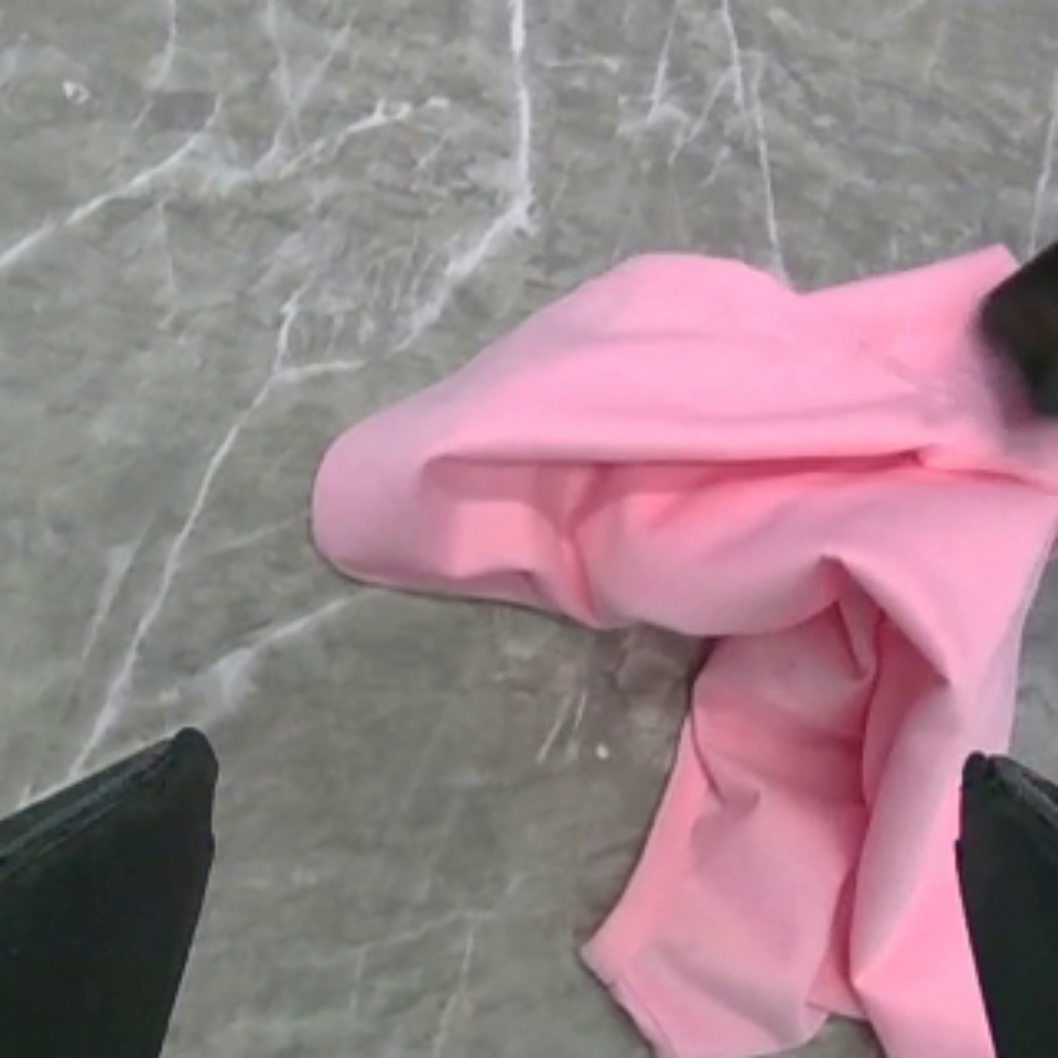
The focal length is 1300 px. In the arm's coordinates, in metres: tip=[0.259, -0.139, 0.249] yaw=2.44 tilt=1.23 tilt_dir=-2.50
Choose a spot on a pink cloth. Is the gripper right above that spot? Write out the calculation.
Pink cloth: at (709, 451)
Spot straight below the gripper: (138, 897)
Error right in the image ≈ 0.124 m
Error up in the image ≈ 0.127 m
Image right, in the arm's axes = (cos(yaw), sin(yaw)) = (cos(2.44), sin(2.44)) = (-0.764, 0.645)
Image up, in the arm's axes = (-sin(yaw), cos(yaw)) = (-0.645, -0.764)
Move = error right × image right + error up × image up = 0.124 × (-0.764, 0.645) + 0.127 × (-0.645, -0.764) = (-0.177, -0.017) m
Goal = tip + move = (0.259, -0.139) + (-0.177, -0.017) = (0.082, -0.156) m
Length of the move = √((-0.177)² + (-0.017)²) = 0.178 m
Lined up (within 0.02 m)? 0.178 ≥ 0.02, so no
